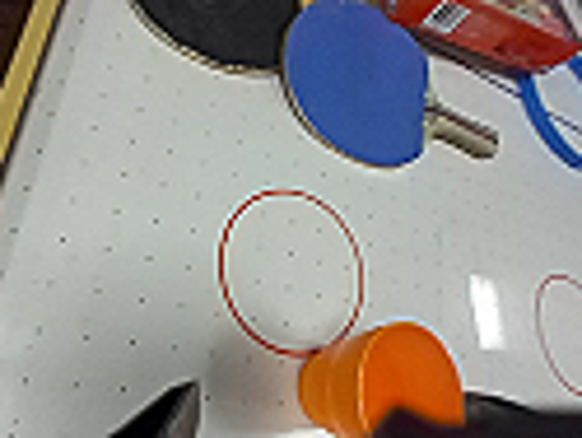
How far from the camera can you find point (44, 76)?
26.9 centimetres

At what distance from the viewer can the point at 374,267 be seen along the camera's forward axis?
365 millimetres

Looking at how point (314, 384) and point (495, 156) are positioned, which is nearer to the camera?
point (314, 384)

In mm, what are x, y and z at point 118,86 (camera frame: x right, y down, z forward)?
(-124, -95, 294)

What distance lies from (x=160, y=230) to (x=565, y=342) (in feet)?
1.434

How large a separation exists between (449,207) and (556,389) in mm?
207

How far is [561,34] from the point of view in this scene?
51.2cm

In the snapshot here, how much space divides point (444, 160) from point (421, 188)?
0.186ft

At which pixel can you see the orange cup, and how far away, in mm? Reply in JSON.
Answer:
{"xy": [384, 375], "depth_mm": 296}

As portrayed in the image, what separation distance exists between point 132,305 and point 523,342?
377 millimetres

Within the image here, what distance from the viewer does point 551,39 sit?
0.509m

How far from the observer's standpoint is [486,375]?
39.3 cm

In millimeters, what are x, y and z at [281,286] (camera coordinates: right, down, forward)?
(-7, 50, 313)

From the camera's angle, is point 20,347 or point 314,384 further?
point 314,384

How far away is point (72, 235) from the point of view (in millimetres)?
250

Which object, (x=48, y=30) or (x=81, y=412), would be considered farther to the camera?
(x=48, y=30)

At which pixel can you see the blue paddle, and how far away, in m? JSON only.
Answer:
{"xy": [360, 81], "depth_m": 0.399}

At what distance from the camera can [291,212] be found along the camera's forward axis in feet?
1.109

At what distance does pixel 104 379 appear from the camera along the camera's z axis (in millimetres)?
237
